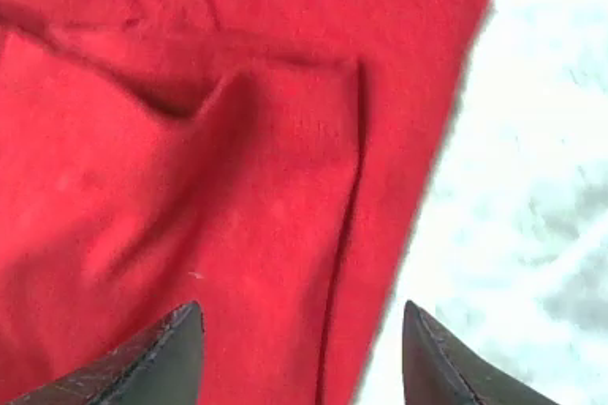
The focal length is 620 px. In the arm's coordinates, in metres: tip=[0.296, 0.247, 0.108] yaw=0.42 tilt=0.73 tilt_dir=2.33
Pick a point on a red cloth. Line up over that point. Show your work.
Red cloth: pixel (193, 65)
Where the gripper would land: (378, 248)
Offset right in the picture ≈ -0.072 m
Offset up in the picture ≈ 0.068 m
Picture right, in the arm's axes = (cos(yaw), sin(yaw)) = (cos(0.42), sin(0.42)) = (0.913, 0.408)
Picture up, in the arm's axes = (-sin(yaw), cos(yaw)) = (-0.408, 0.913)
Move = offset right × picture right + offset up × picture up = -0.072 × (0.913, 0.408) + 0.068 × (-0.408, 0.913) = (-0.093, 0.033) m
Target = tip + move = (0.296, 0.247) + (-0.093, 0.033) = (0.203, 0.280) m
Distance to move = √((-0.093)² + 0.033²) = 0.099 m
Lined up before the move (within 0.02 m)? 0.099 ≥ 0.02, so no
